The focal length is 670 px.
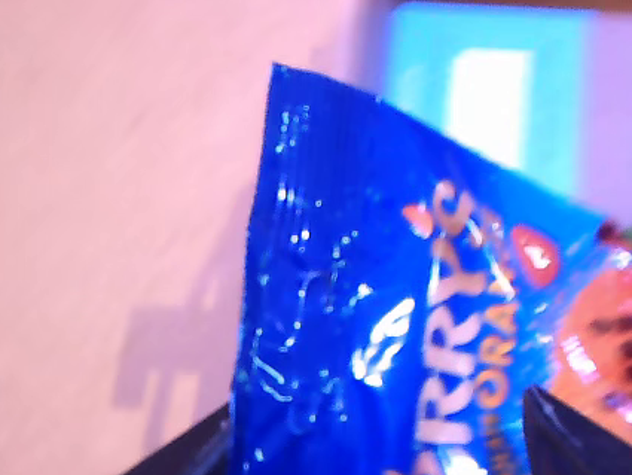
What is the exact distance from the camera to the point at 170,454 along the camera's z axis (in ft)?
0.343

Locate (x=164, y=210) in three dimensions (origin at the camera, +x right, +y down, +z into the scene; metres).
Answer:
(-0.049, -0.009, 0.222)

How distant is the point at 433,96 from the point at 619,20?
67 millimetres

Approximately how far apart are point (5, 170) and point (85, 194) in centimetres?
3.0

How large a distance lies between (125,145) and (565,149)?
144 mm

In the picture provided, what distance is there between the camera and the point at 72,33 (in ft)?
0.813

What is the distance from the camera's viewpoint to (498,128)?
216 mm

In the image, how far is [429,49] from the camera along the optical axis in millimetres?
229

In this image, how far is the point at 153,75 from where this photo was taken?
23.8cm

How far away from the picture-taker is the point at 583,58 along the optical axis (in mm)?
219

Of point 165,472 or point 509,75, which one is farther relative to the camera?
point 509,75

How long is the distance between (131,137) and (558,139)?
0.460 ft

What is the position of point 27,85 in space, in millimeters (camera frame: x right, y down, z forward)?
(-99, -52, 244)

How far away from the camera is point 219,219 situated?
21.8cm

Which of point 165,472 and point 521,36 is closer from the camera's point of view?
point 165,472

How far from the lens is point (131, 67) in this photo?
24.0 centimetres

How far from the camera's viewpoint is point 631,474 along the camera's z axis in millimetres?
90

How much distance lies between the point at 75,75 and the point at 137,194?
0.051 metres

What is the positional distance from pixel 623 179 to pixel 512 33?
0.062m

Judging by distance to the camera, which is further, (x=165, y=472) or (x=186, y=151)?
(x=186, y=151)

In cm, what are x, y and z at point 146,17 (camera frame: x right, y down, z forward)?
(-5.9, -7.7, 24.5)
